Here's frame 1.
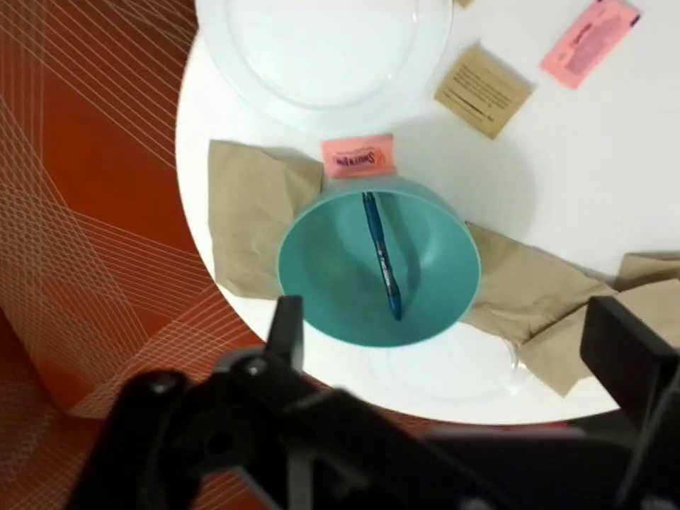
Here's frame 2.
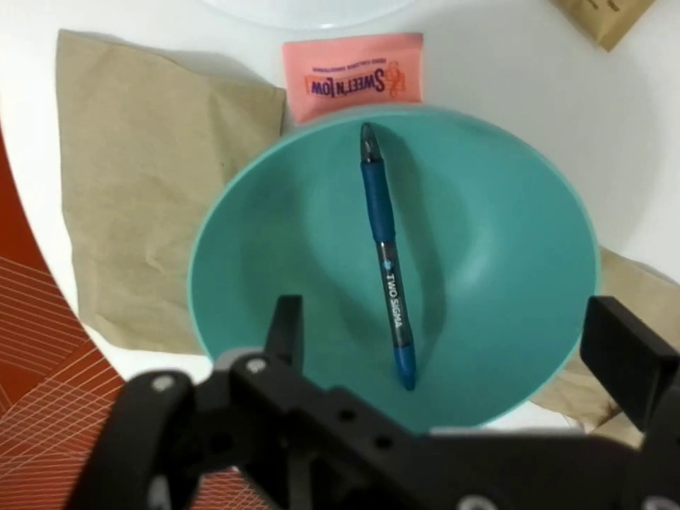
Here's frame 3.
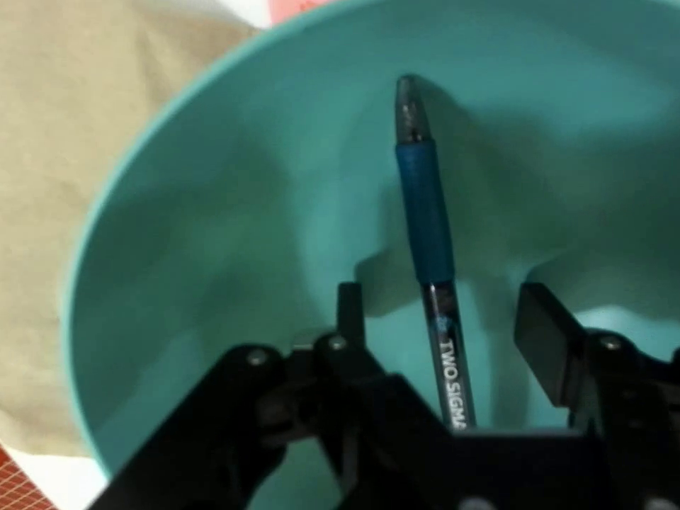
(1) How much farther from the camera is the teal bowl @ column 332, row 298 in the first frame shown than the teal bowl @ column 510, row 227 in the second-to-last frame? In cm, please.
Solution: 25.5 cm
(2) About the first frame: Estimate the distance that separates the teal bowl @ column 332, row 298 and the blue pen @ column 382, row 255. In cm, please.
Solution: Approx. 7.0 cm
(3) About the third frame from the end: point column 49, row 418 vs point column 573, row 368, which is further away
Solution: Point column 49, row 418
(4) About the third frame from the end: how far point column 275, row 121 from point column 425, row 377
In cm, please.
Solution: Approx. 34.0 cm
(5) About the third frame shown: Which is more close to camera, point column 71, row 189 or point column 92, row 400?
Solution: Point column 92, row 400
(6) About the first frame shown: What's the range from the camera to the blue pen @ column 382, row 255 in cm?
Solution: Approx. 47.8 cm
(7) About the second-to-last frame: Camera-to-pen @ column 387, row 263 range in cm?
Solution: Approx. 26.1 cm
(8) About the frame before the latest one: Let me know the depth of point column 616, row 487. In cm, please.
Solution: Approx. 8.2 cm
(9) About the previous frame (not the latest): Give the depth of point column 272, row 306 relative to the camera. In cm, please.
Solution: Approx. 27.1 cm
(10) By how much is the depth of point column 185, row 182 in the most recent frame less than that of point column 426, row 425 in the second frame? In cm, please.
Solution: 16.6 cm
